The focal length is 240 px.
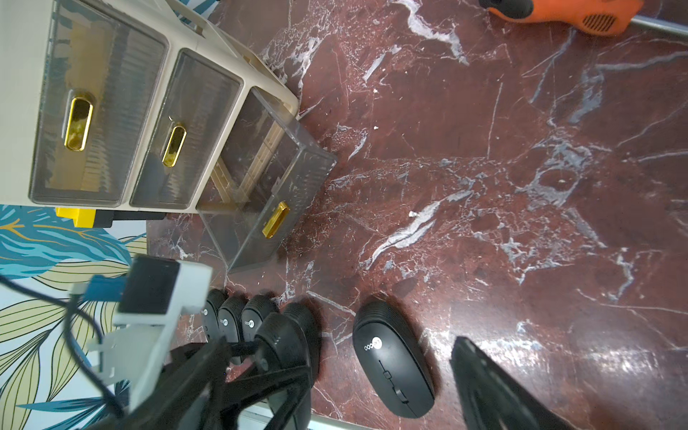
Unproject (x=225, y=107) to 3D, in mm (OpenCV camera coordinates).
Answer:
(-129, -112, 279)

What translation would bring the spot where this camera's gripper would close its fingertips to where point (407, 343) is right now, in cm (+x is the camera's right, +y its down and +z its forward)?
(6.4, 6.2, 12.7)

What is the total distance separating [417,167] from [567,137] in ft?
0.365

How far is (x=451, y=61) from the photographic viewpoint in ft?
0.757

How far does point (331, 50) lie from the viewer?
31.9 cm

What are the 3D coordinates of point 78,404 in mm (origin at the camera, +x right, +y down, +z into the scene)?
(-612, 426, 570)

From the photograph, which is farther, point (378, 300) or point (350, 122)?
point (350, 122)

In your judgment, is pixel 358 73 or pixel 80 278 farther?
pixel 80 278

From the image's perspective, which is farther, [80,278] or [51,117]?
[80,278]

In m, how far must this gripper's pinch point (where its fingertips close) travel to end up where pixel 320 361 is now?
0.245

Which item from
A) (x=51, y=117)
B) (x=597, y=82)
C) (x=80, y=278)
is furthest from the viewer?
(x=80, y=278)

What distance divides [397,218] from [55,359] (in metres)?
0.840

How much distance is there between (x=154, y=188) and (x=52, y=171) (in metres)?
0.086

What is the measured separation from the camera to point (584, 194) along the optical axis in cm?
17.3

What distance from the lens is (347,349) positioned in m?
0.283

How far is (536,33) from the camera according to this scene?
0.635ft

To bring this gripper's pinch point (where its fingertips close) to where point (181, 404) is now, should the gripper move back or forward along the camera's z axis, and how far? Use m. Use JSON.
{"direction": "back", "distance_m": 0.026}

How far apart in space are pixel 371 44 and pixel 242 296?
1.295ft

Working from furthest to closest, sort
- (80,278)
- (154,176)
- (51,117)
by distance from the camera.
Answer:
(80,278)
(154,176)
(51,117)

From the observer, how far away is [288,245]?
348 millimetres

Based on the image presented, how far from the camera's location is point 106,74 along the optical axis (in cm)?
20.2

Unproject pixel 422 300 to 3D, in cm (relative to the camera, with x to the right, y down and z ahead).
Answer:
(8.3, 8.2, 23.6)

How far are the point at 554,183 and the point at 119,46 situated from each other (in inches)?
14.20

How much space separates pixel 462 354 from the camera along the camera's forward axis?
0.088 m

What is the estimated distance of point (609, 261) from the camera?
16.5 centimetres

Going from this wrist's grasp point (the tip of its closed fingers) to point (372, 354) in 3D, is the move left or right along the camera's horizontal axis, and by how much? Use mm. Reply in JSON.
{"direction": "right", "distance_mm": 32}

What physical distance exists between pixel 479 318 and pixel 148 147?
357 millimetres
